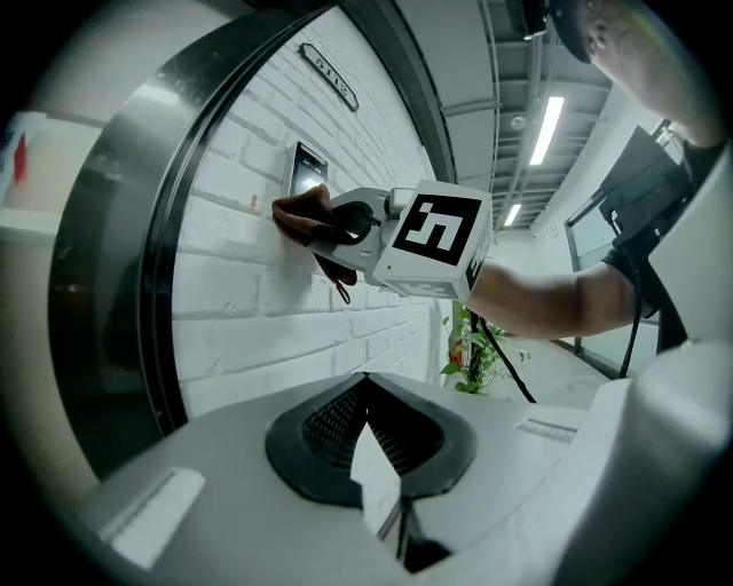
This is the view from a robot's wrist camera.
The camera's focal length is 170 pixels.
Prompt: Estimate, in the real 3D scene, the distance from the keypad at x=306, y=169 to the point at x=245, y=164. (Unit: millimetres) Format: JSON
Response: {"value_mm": 90}

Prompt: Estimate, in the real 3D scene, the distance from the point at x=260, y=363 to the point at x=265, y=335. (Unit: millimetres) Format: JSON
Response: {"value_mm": 35}

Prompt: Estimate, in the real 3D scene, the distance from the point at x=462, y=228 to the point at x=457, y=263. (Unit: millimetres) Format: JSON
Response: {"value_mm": 25}

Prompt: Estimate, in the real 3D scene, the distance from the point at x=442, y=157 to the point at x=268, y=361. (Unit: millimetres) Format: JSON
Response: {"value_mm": 3268}

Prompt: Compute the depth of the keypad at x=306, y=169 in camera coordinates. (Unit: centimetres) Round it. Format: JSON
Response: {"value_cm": 23}

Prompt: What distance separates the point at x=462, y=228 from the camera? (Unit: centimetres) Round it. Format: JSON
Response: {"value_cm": 10}

